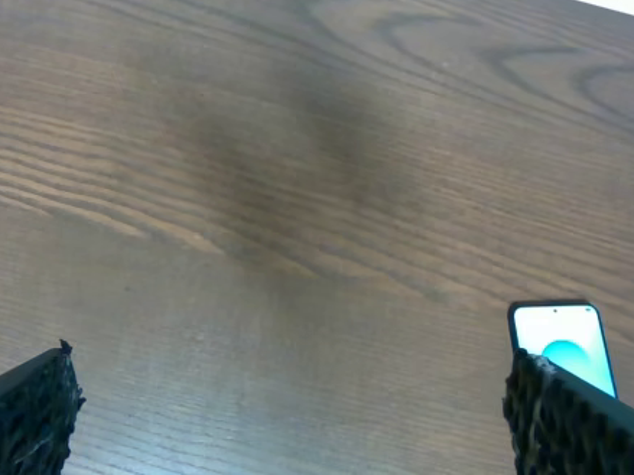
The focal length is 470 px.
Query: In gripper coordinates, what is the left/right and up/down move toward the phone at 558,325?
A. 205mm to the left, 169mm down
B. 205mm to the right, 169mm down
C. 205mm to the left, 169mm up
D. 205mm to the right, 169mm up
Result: B.
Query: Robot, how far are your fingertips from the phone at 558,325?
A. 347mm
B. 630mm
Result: A.
